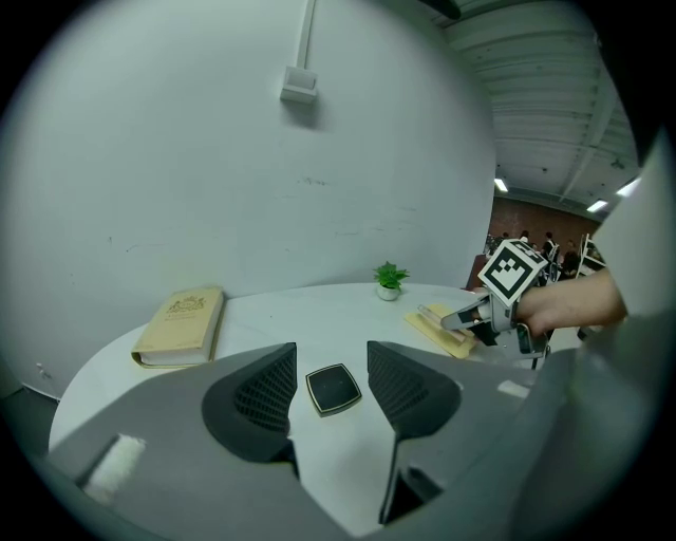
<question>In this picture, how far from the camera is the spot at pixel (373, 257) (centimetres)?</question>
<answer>60.5 cm</answer>
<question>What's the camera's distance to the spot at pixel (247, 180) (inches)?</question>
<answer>13.2 in</answer>
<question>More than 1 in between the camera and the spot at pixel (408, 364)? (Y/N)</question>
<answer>Y</answer>
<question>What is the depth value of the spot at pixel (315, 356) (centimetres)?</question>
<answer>26.7 cm</answer>
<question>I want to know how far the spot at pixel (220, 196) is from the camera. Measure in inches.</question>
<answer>12.5 in</answer>
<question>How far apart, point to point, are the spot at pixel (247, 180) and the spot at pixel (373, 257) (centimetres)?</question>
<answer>48.7 cm</answer>
